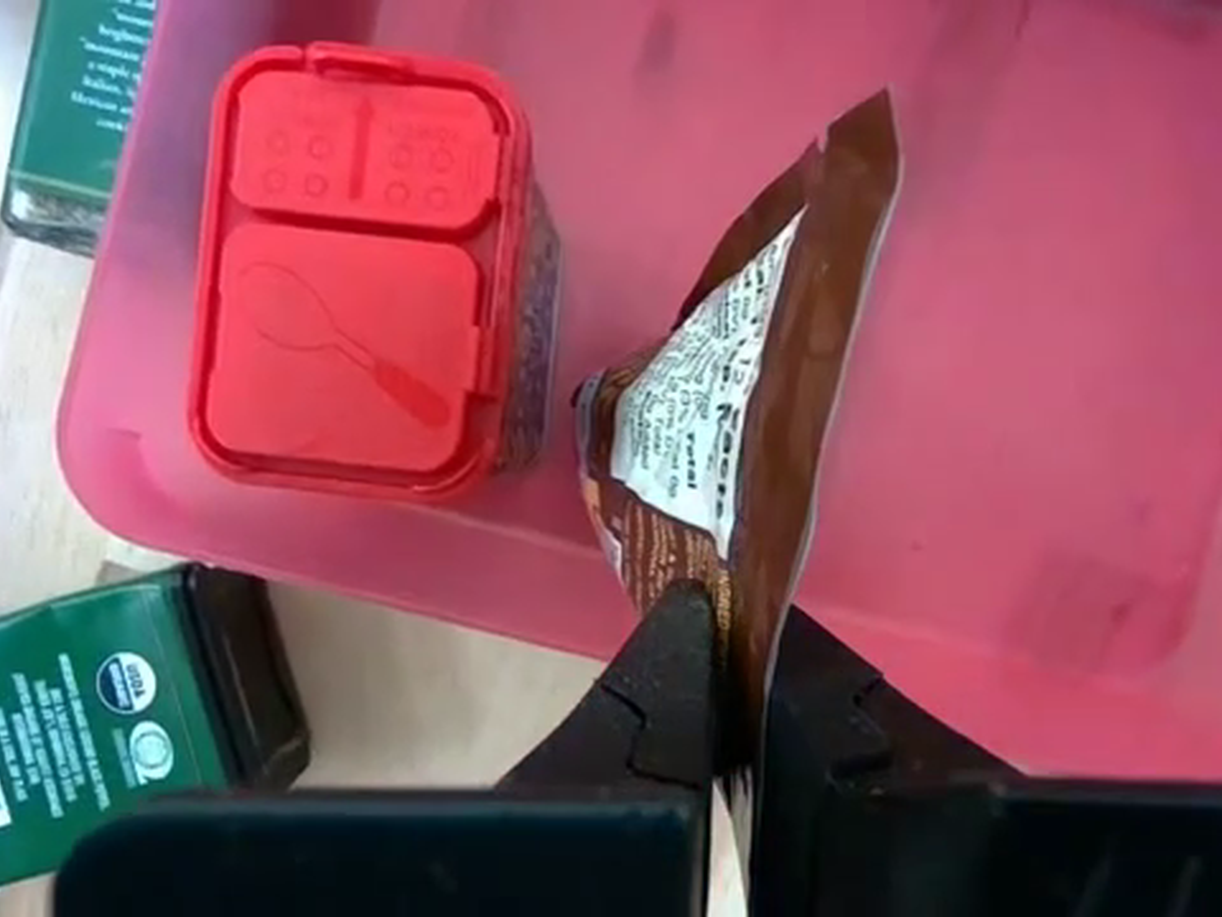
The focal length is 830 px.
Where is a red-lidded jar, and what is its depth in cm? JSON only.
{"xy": [380, 243], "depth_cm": 12.0}
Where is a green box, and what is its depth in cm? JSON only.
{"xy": [103, 701], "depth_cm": 17.6}
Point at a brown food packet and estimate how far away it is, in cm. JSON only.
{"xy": [703, 421], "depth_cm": 10.6}
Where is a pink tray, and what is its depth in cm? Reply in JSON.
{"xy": [1121, 564], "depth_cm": 20.7}
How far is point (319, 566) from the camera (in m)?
0.140
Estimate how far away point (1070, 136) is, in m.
0.203
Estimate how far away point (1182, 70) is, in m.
0.202
